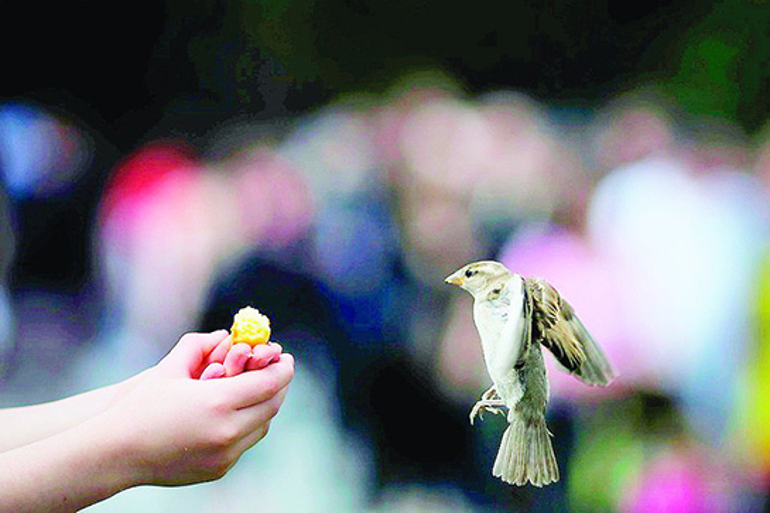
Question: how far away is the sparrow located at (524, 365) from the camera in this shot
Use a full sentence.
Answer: The distance between the lens and the sparrow located at (524, 365) is 0.742 m.

